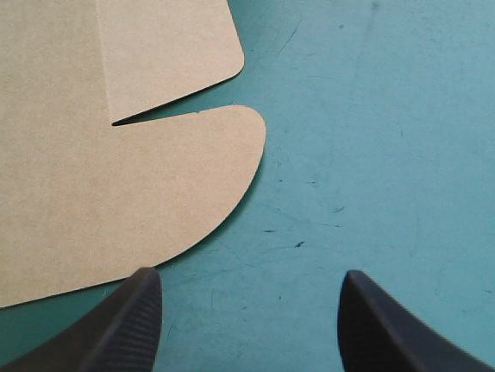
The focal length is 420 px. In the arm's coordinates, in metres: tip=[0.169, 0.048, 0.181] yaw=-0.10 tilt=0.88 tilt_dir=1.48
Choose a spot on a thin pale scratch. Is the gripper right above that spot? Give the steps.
Thin pale scratch: at (293, 32)
Going straight down, the gripper lands at: (245, 354)
Gap right in the picture: about 0.031 m
Gap up in the picture: about 0.228 m
Picture right, in the arm's axes = (cos(yaw), sin(yaw)) = (cos(-0.10), sin(-0.10)) = (0.995, -0.100)
Picture up, in the arm's axes = (-sin(yaw), cos(yaw)) = (0.100, 0.995)
Move = gap right * picture right + gap up * picture up = 0.031 * (0.995, -0.100) + 0.228 * (0.100, 0.995) = (0.054, 0.224) m
Target = tip + move = (0.169, 0.048) + (0.054, 0.224) = (0.223, 0.272) m
Distance to move = sqrt(0.054^2 + 0.224^2) = 0.230 m
Lined up (within 0.02 m)? 0.230 >= 0.02, so no
